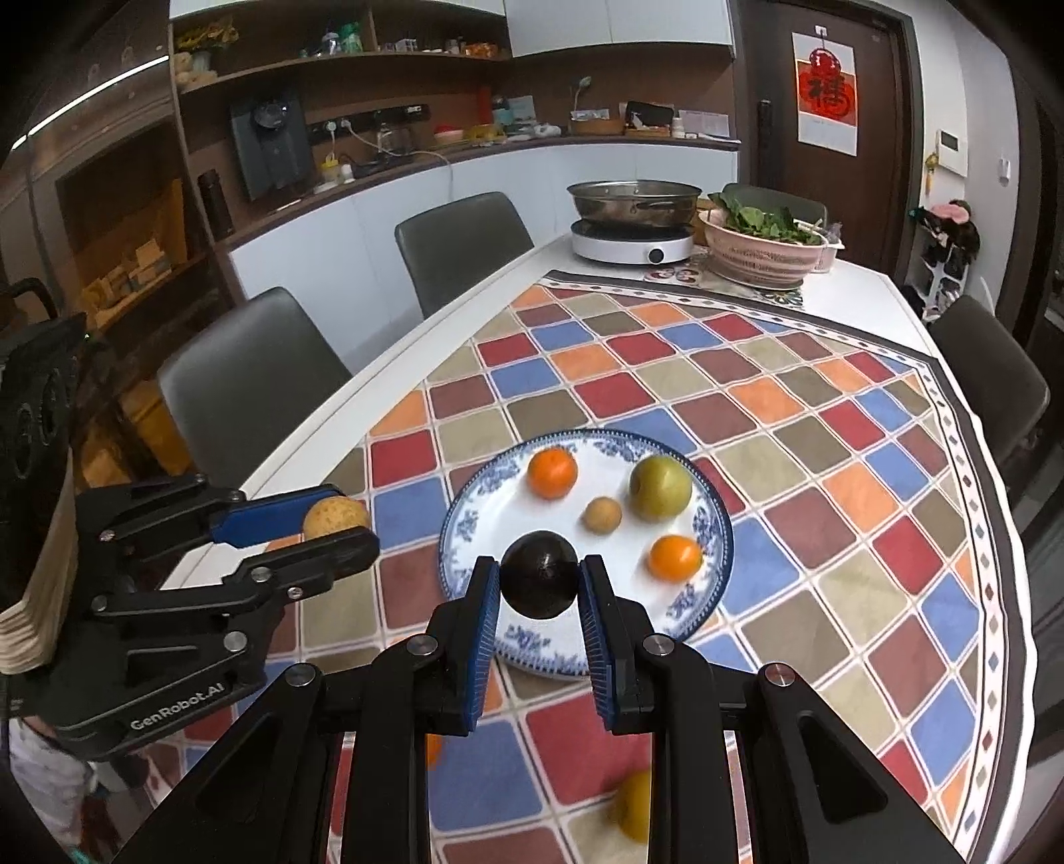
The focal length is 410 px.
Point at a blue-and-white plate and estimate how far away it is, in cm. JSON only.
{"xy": [497, 508], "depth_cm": 33.1}
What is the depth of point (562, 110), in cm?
157.4
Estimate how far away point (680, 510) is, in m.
0.29
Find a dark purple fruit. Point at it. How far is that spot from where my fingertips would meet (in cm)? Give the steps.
Where the fingertips would meet: pixel (541, 570), depth ≈ 12.9 cm
Dark purple fruit: pixel (540, 565), depth ≈ 11.3 cm
Ahead = object depth - fingertip depth = 11.3 - 12.9 = -1.6 cm
Right of the fingertips ≈ 0.0 cm
Down from the fingertips ≈ -0.6 cm
Total distance = sqrt(ahead^2 + right^2 + down^2) = sqrt((-1.6)^2 + 0.0^2 + (-0.6)^2) = 1.7 cm
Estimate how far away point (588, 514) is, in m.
0.30
